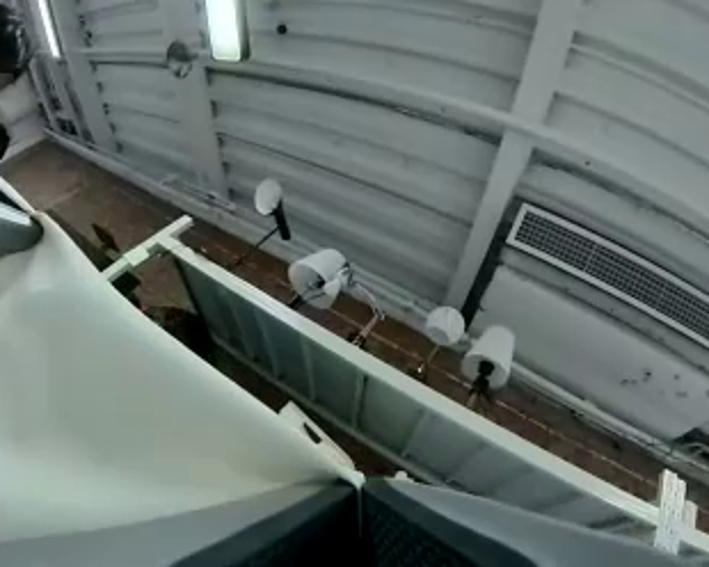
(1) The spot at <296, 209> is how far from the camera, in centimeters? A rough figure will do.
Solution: Close to 230 centimeters.
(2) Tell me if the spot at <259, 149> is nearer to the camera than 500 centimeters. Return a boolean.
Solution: True
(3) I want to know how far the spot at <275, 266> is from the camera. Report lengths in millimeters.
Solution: It's roughly 2083 millimeters from the lens.
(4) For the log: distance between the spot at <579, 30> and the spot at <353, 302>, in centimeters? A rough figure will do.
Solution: 159 centimeters or so.
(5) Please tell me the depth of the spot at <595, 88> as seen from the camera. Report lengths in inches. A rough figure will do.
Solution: Looks like 39 inches.
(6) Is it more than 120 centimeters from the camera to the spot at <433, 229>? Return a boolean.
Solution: True
